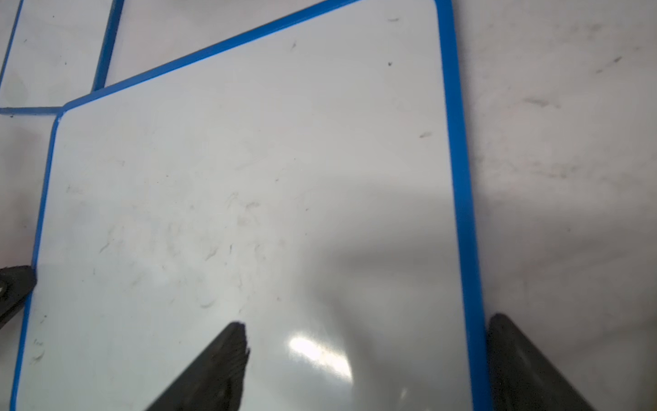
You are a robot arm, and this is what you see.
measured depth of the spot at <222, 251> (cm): 16.0
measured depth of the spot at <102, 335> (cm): 20.6
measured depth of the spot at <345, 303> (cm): 12.4
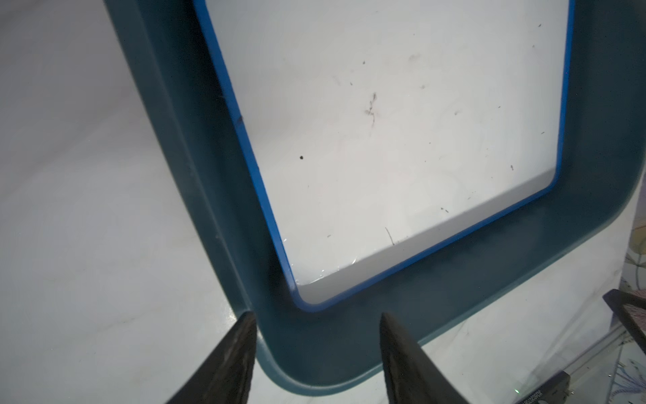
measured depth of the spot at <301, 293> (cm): 17.1
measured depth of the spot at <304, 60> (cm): 13.0
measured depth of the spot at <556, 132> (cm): 21.8
